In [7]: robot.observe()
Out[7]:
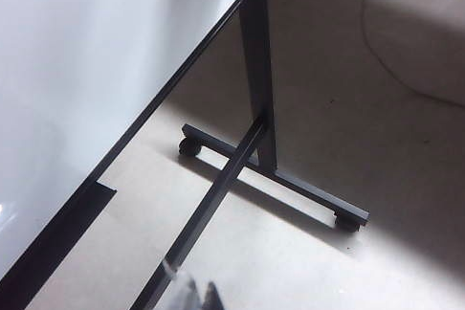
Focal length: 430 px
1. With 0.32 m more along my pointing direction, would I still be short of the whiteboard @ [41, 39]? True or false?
False
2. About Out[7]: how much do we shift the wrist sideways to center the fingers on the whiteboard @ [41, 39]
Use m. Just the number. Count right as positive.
-0.143
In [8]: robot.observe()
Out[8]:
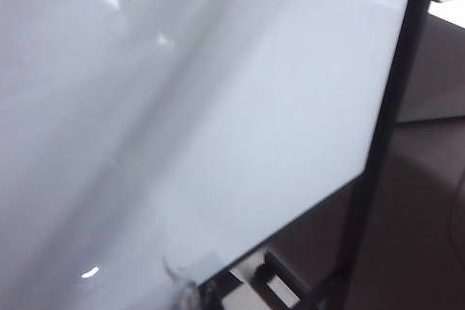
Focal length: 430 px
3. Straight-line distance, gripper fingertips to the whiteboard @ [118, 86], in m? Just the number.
0.291
